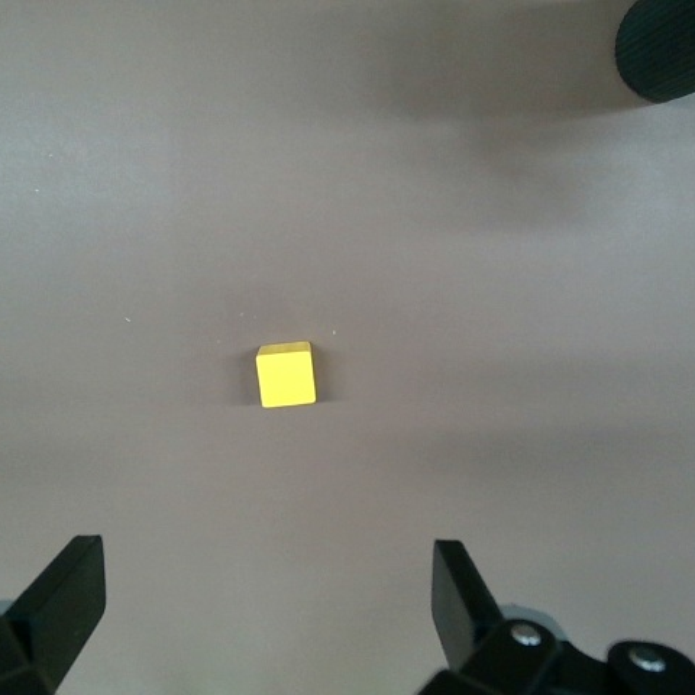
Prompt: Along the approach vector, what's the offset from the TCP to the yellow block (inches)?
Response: 13.5 inches

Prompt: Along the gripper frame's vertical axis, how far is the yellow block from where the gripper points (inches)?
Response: up 0.3 inches

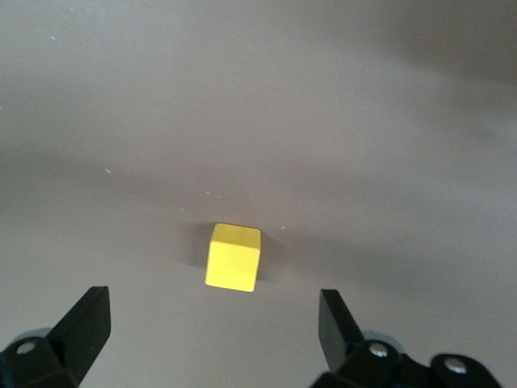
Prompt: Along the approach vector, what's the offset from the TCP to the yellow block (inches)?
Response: 7.2 inches

